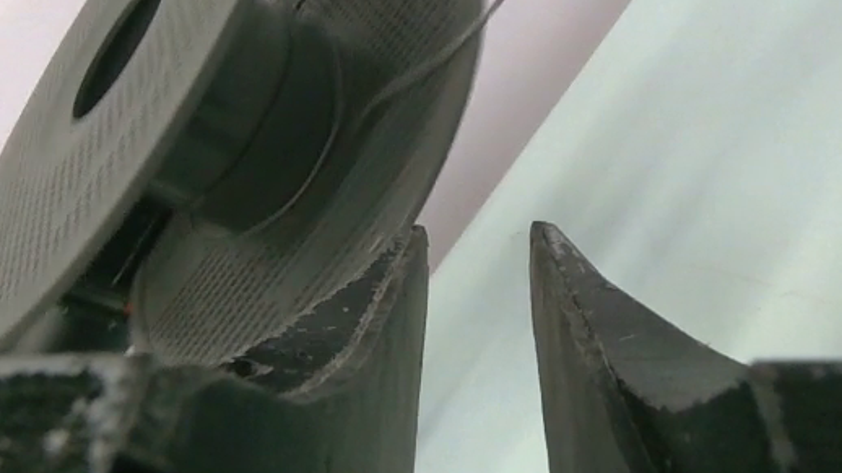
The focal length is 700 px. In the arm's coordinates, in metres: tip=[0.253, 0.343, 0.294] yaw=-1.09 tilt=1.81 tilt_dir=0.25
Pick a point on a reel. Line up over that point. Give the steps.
Reel: pixel (160, 91)
Where the gripper would land: below the picture
Gap right in the picture ≈ -0.042 m
Gap up in the picture ≈ 0.031 m
Picture right, in the arm's axes = (cos(yaw), sin(yaw)) = (cos(-1.09), sin(-1.09)) = (0.462, -0.887)
Picture up, in the arm's axes = (-sin(yaw), cos(yaw)) = (0.887, 0.462)
Move = gap right × picture right + gap up × picture up = -0.042 × (0.462, -0.887) + 0.031 × (0.887, 0.462) = (0.008, 0.052) m
New position = tip + move = (0.253, 0.343) + (0.008, 0.052) = (0.261, 0.395) m
Distance to move = √(0.008² + 0.052²) = 0.053 m
Already lined up (within 0.02 m)? 0.053 ≥ 0.02, so no
